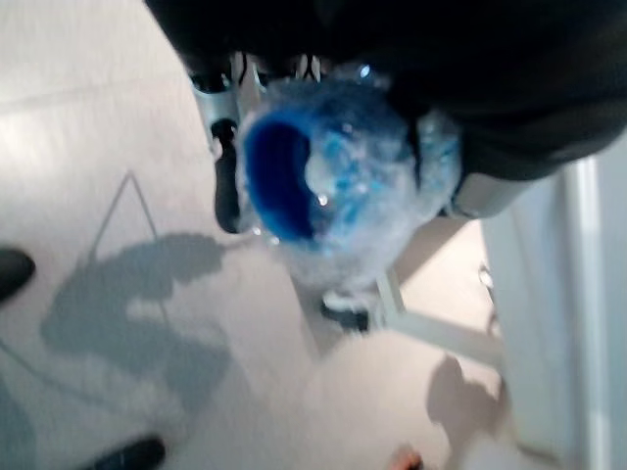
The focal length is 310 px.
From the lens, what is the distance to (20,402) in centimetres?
42.5

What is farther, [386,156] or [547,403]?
[547,403]

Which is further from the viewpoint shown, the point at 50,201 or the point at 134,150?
the point at 134,150

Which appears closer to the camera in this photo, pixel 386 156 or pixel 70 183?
pixel 386 156

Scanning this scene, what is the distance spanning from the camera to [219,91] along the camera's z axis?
0.371 feet

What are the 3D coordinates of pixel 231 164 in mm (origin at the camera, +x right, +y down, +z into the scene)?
(-37, -37, 127)

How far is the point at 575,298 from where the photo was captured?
22.7 centimetres

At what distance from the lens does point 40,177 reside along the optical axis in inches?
17.41

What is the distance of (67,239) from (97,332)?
14.9cm

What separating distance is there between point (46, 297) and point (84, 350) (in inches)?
3.78

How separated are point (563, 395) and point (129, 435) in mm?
602

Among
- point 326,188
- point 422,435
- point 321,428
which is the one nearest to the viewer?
point 326,188

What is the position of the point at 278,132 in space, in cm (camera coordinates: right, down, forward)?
(-1.2, -3.6, 9.3)

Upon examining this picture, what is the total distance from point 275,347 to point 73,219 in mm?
425

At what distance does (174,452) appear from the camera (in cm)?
54.2

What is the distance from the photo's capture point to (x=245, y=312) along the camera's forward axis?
2.053ft

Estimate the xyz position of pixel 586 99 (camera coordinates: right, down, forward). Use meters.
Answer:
(0.045, -0.026, 0.052)

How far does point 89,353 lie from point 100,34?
0.50 meters

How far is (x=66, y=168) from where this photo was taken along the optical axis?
459 millimetres

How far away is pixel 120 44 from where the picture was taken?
0.50 m

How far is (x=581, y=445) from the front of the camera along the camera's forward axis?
0.923 feet

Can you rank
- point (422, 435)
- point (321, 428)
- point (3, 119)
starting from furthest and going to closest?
point (422, 435)
point (321, 428)
point (3, 119)

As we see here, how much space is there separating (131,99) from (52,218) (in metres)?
0.23
